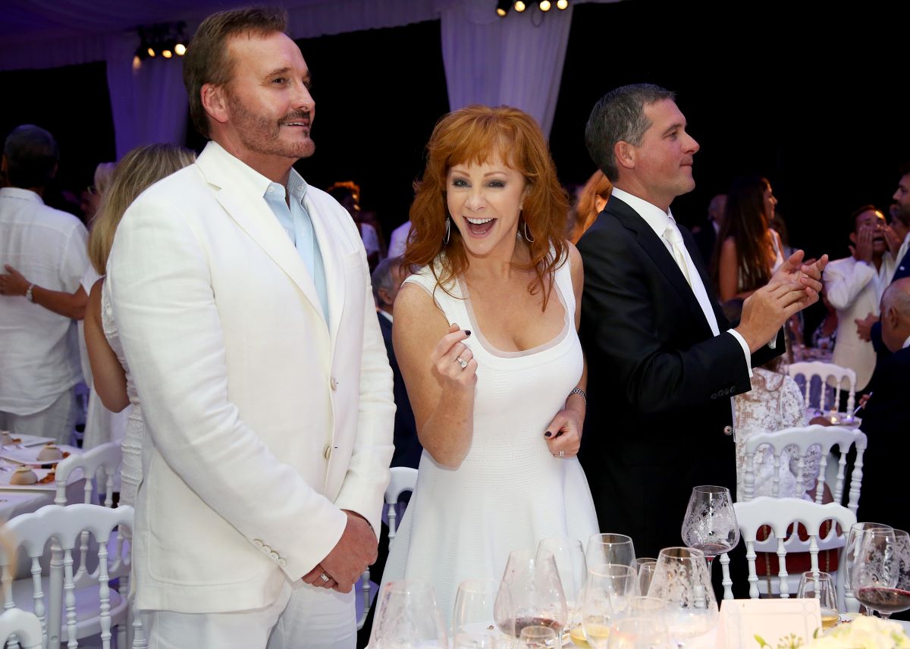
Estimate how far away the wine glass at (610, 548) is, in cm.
168.3
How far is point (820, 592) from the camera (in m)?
1.745
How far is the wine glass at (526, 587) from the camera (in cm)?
151.9
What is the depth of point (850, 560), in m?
1.815
